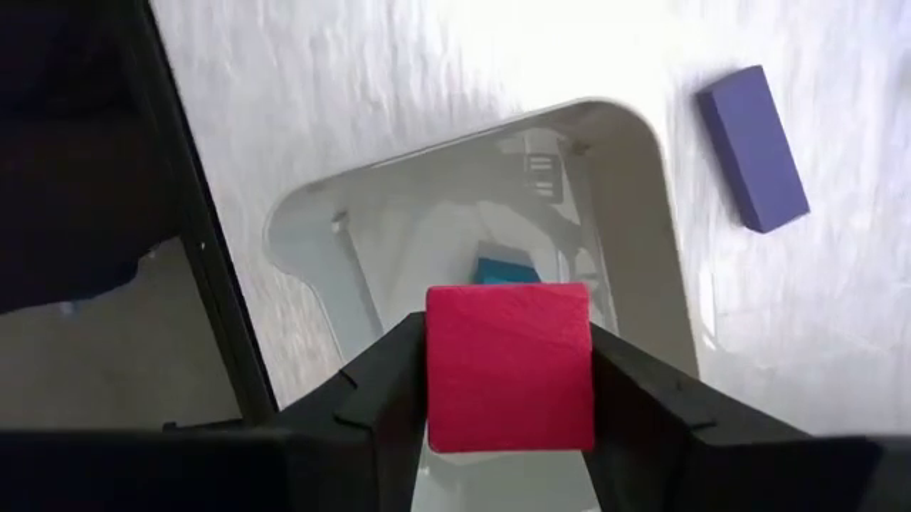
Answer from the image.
1. Would light from a torch held at the red squarish block at (510, 363) have to travel left or right across the picture to reach the purple block at (752, 147)?
Right.
2. After rotating the image 360 degrees, does the purple block at (752, 147) appear to the left of the blue block at (498, 268)?
No.
3. Which way should the white tray at (627, 171) be pushed to move it toward the middle of the photo, right or left?
Left.
